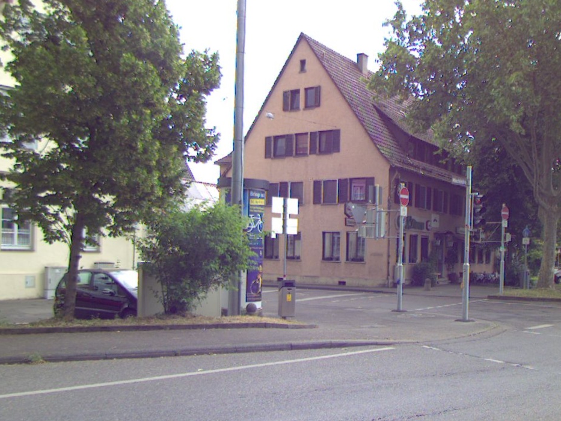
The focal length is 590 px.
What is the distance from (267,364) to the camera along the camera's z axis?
832 cm

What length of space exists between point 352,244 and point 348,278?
19.7 ft

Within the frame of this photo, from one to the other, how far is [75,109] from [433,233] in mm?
31439

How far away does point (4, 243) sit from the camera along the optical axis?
75.4ft

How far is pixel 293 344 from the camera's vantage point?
9.90 m

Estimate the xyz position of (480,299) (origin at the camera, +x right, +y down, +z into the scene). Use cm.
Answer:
(797, 339, 2281)

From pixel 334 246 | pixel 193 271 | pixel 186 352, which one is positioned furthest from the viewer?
pixel 334 246

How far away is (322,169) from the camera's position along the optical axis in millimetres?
34790

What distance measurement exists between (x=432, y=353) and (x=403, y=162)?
992 inches

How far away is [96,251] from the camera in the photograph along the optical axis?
996 inches

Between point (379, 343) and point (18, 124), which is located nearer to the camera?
point (379, 343)

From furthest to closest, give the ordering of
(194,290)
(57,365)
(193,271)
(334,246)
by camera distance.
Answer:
1. (334,246)
2. (194,290)
3. (193,271)
4. (57,365)

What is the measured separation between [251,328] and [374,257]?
22.2 m

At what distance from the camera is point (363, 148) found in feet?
109

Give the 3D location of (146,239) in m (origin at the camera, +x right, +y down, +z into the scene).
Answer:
(-2.84, 0.61, 12.91)

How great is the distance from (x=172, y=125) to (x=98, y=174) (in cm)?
162

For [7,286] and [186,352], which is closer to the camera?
[186,352]

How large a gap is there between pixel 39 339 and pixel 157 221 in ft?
12.4

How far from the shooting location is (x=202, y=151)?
39.1 ft

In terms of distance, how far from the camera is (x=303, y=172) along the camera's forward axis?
35.6m

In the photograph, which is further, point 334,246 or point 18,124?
point 334,246

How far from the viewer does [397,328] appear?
1265 cm

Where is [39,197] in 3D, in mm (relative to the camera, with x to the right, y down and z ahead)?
(-4485, -204, 11542)
